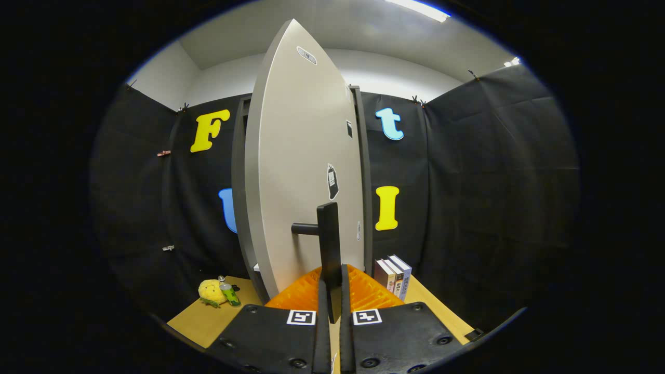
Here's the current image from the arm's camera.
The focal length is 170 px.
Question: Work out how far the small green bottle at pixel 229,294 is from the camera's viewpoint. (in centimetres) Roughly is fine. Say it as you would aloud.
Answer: forty-eight centimetres

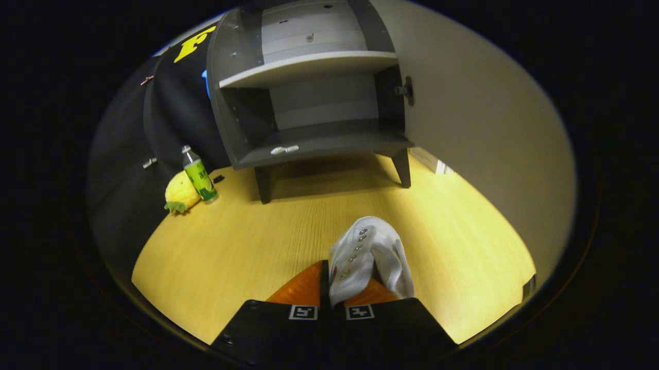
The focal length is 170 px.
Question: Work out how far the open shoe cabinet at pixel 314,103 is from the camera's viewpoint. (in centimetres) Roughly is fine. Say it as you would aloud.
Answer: forty-four centimetres

